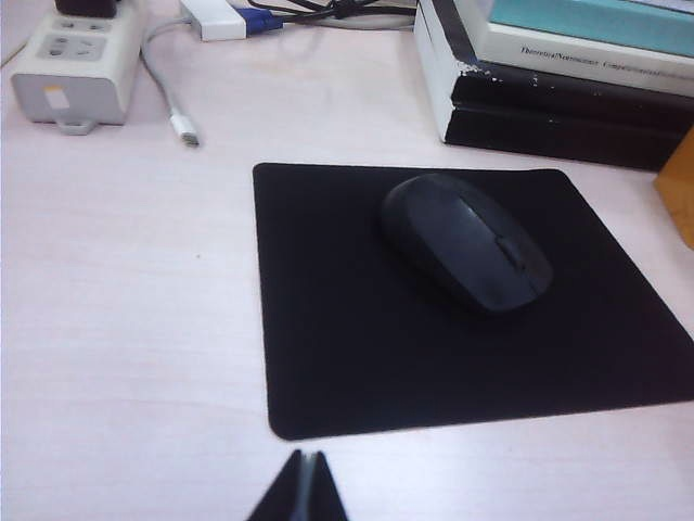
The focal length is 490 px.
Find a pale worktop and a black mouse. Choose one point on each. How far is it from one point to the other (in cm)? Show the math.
Pale worktop: at (119, 326), depth ≈ 21.2 cm
Black mouse: at (466, 241), depth ≈ 23.8 cm
Offset across the image ≈ 15.9 cm
Depth offset = 23.8 - 21.2 = 2.6 cm
Total distance = √(offset across the image² + depth offset²) = √(15.9² + 2.6²) = 16.1 cm
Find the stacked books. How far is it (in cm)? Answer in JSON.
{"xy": [564, 76], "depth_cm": 35.9}
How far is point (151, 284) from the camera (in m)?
0.229
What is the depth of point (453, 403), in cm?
20.9
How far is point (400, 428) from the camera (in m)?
0.197
